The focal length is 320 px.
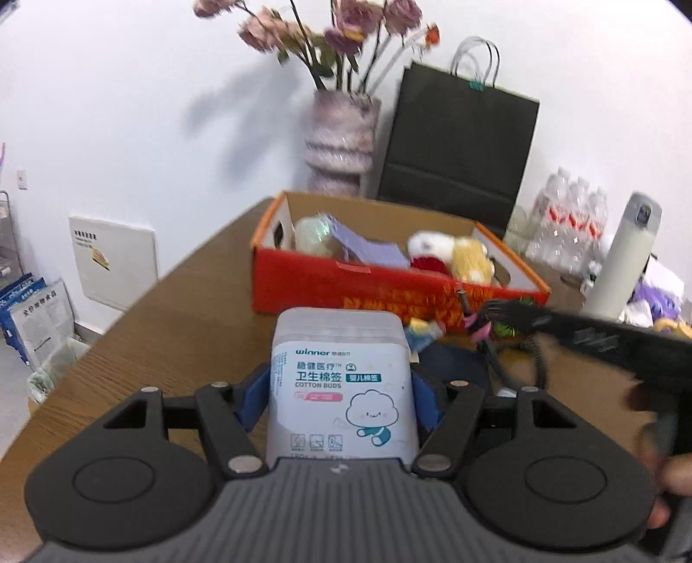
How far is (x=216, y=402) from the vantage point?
3.43 inches

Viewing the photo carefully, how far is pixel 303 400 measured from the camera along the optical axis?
114 millimetres

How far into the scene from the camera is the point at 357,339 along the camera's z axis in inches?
5.17

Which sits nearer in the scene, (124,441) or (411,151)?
(124,441)

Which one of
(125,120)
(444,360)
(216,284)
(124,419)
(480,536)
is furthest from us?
(125,120)

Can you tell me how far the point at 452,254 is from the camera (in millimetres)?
437

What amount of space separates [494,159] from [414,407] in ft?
1.722

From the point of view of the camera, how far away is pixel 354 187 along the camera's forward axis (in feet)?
1.900

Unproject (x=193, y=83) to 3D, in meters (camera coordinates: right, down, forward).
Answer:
(-0.348, -0.483, 0.584)

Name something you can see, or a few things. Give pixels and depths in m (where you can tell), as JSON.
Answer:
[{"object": "dark blue pouch", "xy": [459, 364], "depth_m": 0.249}, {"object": "red cardboard box", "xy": [372, 290], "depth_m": 0.297}, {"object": "black paper bag", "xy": [459, 134], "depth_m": 0.491}, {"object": "plush toy", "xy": [454, 256], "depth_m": 0.431}, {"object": "purple cloth", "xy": [372, 249]}, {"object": "white thermos", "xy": [623, 260]}]

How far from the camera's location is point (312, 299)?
0.300 meters

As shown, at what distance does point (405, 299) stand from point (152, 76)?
0.811m

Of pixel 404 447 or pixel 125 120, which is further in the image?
pixel 125 120

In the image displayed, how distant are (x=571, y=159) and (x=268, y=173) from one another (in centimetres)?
69.3

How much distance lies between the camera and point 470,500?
46mm

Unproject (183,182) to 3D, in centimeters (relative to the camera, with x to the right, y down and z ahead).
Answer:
(-39.6, -26.9, 70.7)

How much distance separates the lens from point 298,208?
47.6cm

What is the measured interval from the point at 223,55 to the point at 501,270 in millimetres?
710
